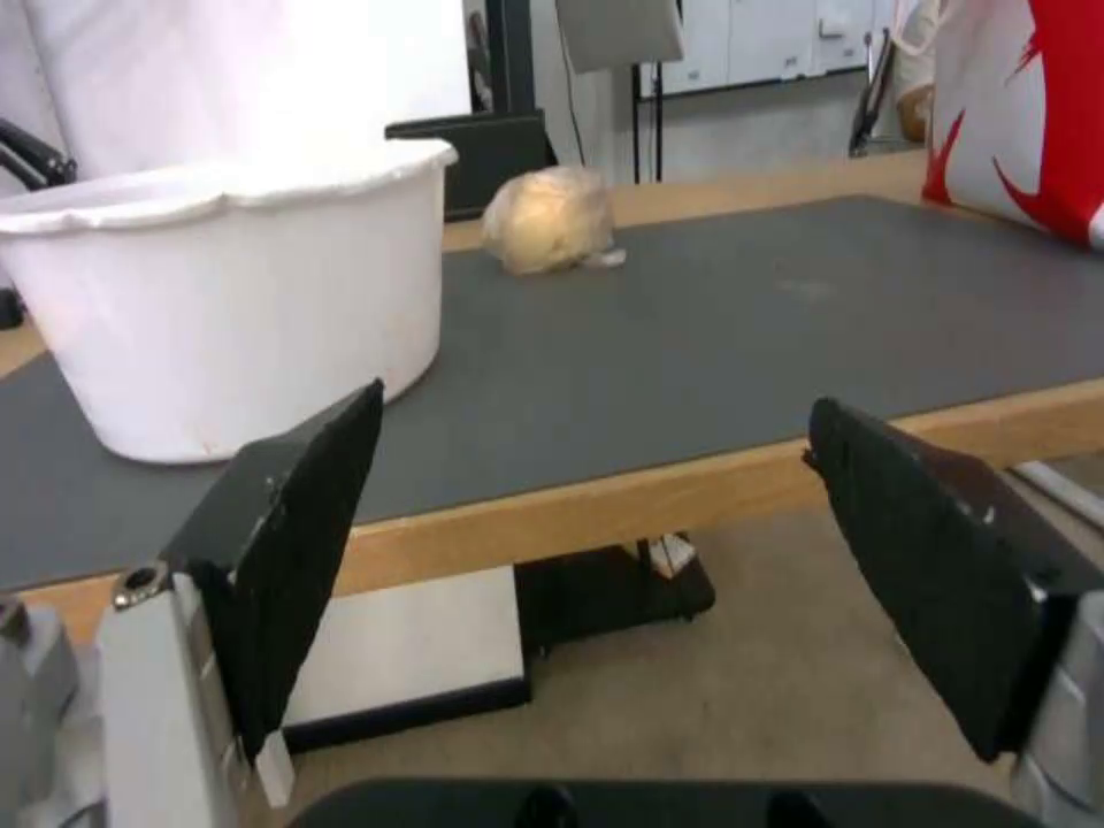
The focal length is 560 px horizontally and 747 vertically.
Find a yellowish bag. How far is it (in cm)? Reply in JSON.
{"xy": [550, 219], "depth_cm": 46.7}
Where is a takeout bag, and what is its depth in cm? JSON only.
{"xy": [1017, 115], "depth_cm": 43.3}
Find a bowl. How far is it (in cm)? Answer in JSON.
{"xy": [236, 304], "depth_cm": 24.3}
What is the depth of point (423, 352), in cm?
33.2
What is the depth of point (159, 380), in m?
0.253
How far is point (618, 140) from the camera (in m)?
3.026
